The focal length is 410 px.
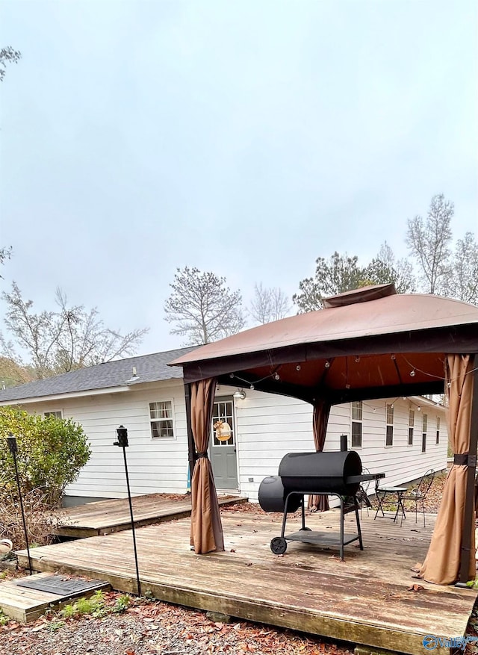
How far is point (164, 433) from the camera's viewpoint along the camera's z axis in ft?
30.9

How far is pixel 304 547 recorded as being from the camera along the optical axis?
4.80m

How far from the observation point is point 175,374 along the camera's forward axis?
8844mm

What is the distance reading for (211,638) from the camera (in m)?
3.08

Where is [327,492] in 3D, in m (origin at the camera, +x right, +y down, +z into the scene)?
(0.92, 1.72, 4.26)

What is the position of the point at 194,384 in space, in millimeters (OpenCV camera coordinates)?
(-523, 668, 4809)

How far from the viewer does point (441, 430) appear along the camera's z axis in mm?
16906

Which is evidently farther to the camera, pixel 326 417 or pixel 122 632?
pixel 326 417

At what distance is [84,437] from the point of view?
29.3 ft

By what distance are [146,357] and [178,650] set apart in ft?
34.8

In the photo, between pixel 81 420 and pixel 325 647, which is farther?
pixel 81 420

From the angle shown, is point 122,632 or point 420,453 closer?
point 122,632

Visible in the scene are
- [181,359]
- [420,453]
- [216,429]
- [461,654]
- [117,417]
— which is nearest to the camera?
[461,654]

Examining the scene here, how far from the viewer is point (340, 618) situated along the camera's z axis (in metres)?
2.77

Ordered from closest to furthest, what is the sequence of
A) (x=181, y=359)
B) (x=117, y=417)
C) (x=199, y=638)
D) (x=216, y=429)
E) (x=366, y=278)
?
(x=199, y=638) → (x=181, y=359) → (x=216, y=429) → (x=117, y=417) → (x=366, y=278)

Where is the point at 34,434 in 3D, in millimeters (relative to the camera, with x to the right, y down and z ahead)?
(-3743, 1957, 7492)

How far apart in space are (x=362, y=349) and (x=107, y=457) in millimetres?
8566

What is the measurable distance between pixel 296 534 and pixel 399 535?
1.50 metres

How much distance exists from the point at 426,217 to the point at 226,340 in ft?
51.2

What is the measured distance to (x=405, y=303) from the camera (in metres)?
4.12

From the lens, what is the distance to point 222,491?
8.53 m

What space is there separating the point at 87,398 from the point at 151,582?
306 inches

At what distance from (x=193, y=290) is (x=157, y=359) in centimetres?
956
